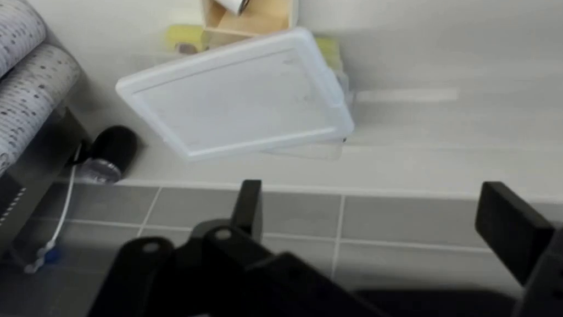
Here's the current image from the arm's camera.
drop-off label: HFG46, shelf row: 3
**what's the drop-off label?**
The drop-off label is HFG46.

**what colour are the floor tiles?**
The floor tiles are grey.

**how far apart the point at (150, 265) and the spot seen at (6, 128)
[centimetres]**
44.4 cm

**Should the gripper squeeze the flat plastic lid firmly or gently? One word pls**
Gently

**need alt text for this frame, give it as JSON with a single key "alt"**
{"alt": "Wrist camera view of a tilted translucent plastic lid on a white surface, with black gripper jaws in front and tiles below"}

